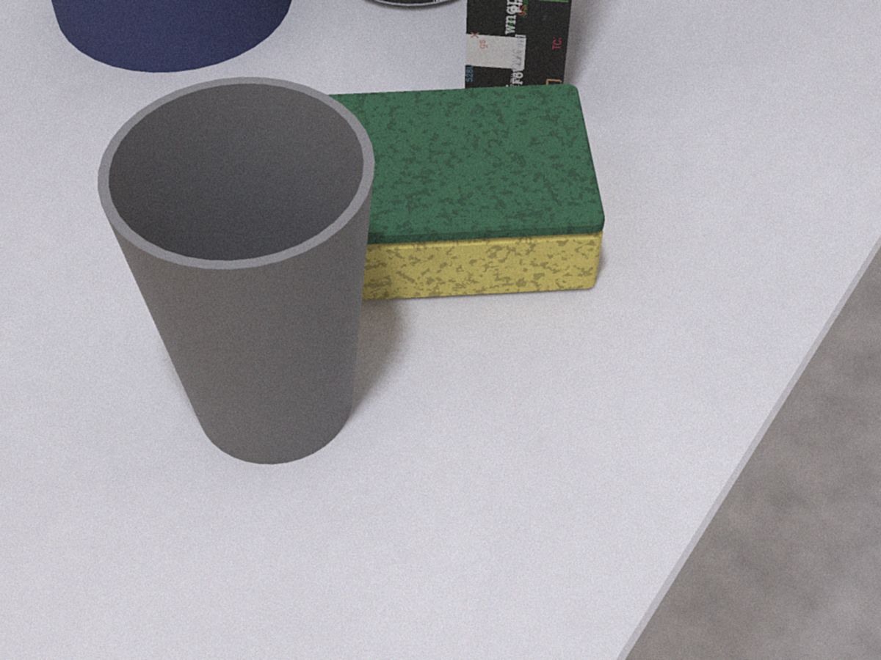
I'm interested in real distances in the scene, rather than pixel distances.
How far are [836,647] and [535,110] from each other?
105.6 centimetres

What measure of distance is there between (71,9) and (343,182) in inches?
8.58

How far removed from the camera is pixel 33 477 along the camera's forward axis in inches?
16.48

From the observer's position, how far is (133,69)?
547mm

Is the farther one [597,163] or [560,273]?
[597,163]

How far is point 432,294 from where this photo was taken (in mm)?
465

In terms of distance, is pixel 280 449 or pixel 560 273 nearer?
pixel 280 449

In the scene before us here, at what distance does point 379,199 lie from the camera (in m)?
0.449

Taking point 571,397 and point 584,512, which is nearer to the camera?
point 584,512

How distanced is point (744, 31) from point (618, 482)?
9.73 inches

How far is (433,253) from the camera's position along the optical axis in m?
0.448

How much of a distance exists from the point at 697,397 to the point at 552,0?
15.9 cm

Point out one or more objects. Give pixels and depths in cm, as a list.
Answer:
- sponge [479,191]: 45.1 cm

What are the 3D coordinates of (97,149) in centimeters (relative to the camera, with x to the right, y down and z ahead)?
(-13.9, -7.3, 51.7)

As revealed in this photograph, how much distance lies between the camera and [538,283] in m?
0.465

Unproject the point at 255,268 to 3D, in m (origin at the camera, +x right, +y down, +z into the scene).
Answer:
(-0.048, -0.016, 0.331)

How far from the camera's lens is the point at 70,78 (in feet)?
1.785

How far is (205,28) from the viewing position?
0.535 meters
